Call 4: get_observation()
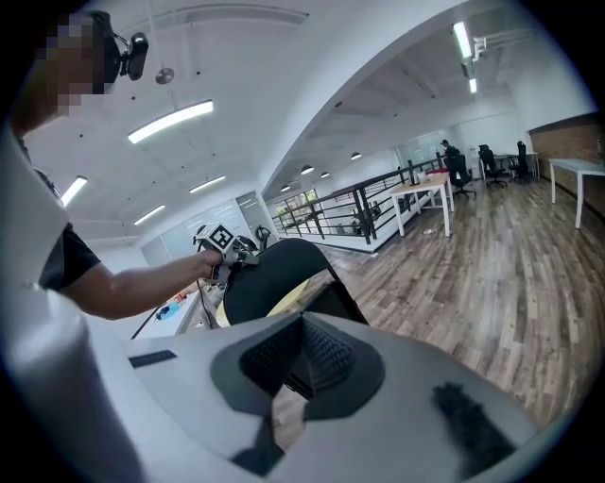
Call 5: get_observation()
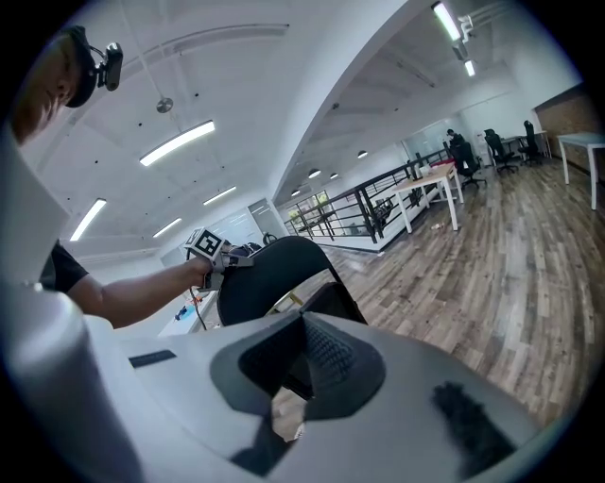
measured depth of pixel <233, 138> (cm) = 302.3
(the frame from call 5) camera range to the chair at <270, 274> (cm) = 45.5
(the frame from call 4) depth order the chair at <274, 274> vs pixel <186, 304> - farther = pixel <186, 304>
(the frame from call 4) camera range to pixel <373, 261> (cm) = 181.7
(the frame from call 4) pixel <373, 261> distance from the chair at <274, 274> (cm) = 168.7
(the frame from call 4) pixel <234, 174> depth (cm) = 467.6
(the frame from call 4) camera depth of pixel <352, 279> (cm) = 165.3
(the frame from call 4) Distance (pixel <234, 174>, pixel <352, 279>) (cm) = 530.3
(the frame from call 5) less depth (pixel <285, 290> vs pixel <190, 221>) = pixel <285, 290>
